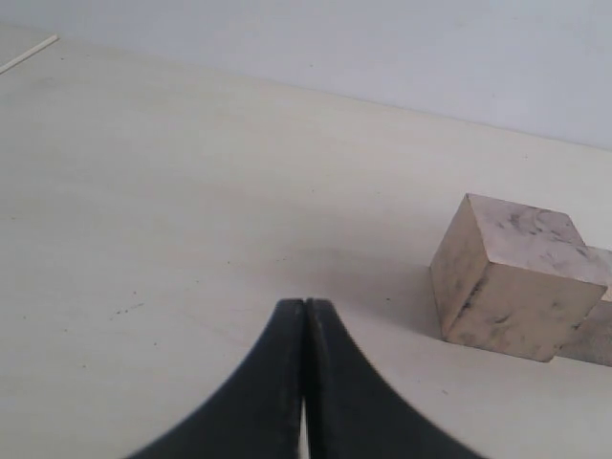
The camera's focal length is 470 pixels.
Pixel x=260, y=274 or pixel x=557, y=142: which one is nearer the camera?
Answer: pixel x=260, y=274
Can you tell how far pixel x=513, y=288 is from the camera? In cm, please. Leave out the unit.
Answer: 29.4
Which sits closer to the camera, pixel x=172, y=78 or pixel x=363, y=271, in this frame?
Answer: pixel x=363, y=271
Say the depth of pixel x=456, y=91. In cm, please. Leave out the unit.
Answer: 63.8
Distance of pixel x=75, y=68 from the lens? In cm, please. Leave out the unit.
Answer: 60.1
From pixel x=557, y=142, how far is pixel x=456, y=91? In cm, please. Leave out the unit.
Answer: 15.8
